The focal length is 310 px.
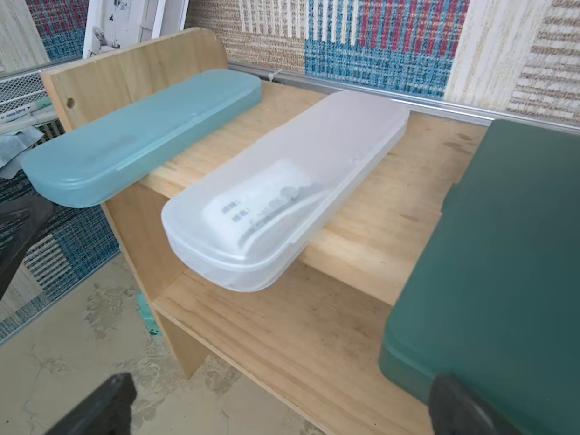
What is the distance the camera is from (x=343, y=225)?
0.614 feet

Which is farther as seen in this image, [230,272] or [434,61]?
[434,61]

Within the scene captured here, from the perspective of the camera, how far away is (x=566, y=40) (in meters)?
0.344

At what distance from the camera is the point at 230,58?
0.575 m

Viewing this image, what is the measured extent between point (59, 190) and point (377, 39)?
416mm

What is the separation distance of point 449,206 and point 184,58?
29.9 centimetres

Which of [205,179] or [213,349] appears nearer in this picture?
[205,179]

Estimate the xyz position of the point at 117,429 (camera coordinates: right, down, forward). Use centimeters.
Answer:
(-4.9, 5.6, 8.8)

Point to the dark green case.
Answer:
(518, 278)

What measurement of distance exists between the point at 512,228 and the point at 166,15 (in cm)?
50.3

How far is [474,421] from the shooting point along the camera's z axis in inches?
2.98

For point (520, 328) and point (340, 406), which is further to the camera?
point (340, 406)

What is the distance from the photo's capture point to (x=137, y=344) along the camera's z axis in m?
0.596

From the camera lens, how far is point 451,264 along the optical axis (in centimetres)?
13.6

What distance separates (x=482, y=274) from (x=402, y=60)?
1.257 feet

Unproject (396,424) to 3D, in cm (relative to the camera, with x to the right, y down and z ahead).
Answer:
(10.3, 18.9, 31.1)

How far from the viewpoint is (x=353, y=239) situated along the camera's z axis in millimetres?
178

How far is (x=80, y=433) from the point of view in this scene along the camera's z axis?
0.072 m
